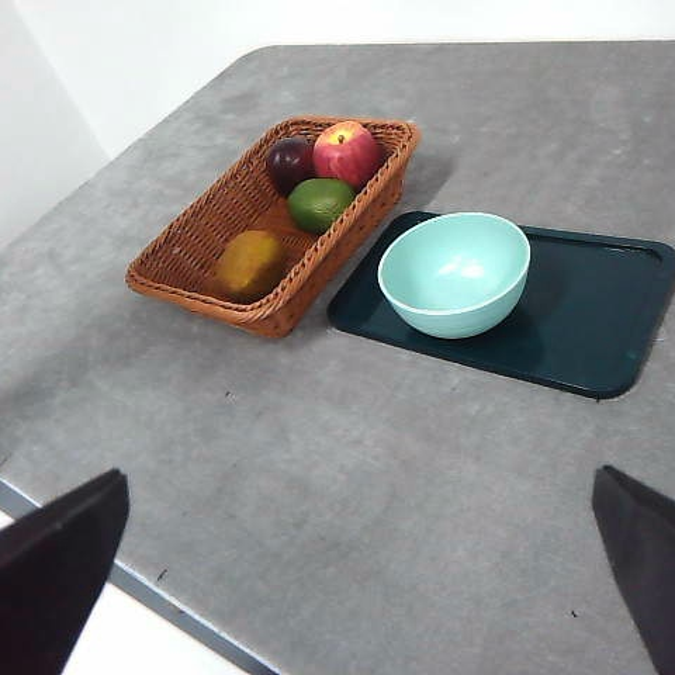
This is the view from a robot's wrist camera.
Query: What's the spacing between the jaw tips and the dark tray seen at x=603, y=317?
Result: 414 mm
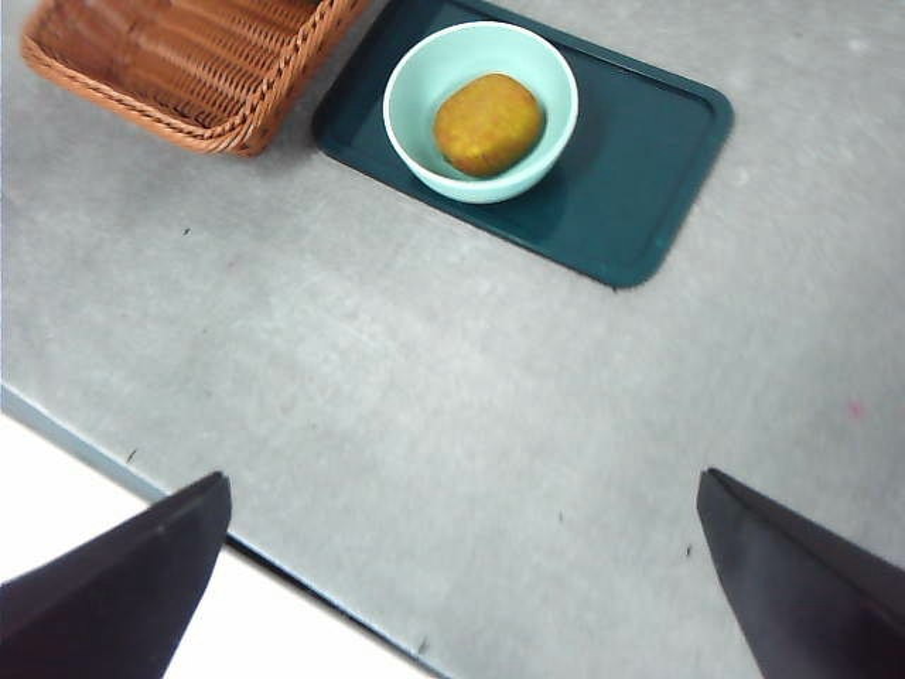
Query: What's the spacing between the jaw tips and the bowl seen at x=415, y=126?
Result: 346 mm
